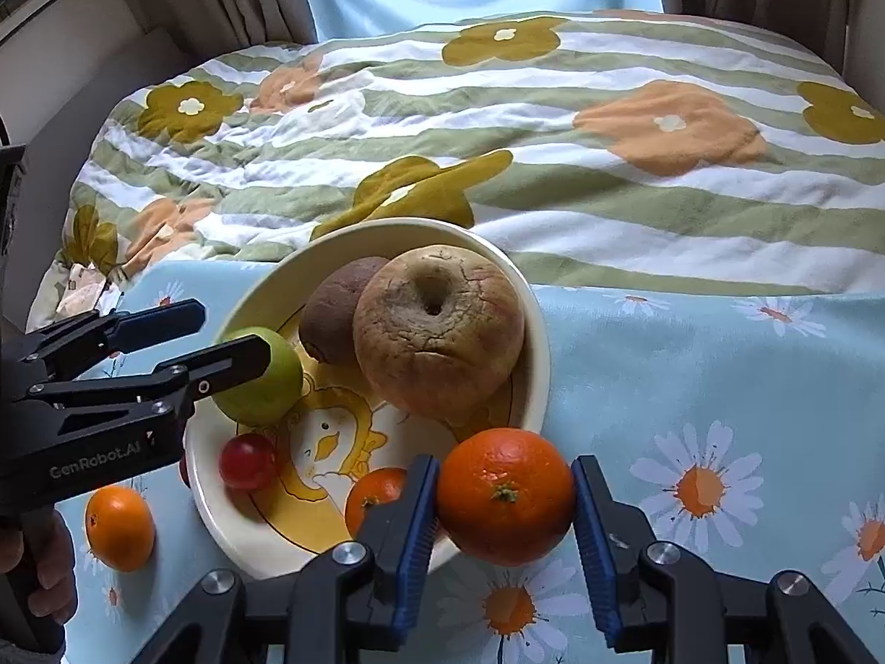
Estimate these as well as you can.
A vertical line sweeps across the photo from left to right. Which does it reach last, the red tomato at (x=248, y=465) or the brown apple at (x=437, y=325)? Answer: The brown apple.
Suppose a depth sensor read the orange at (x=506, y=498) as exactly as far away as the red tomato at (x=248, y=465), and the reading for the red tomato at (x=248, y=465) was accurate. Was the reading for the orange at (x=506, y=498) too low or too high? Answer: Too high.
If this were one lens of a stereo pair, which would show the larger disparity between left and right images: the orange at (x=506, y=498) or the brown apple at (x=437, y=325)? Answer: The orange.
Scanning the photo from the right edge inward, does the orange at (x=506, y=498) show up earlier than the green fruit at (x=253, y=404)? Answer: Yes.
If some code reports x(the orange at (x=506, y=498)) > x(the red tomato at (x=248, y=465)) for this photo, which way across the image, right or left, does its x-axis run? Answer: Right.
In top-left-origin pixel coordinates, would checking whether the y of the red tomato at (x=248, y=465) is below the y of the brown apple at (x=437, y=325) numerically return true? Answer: No.
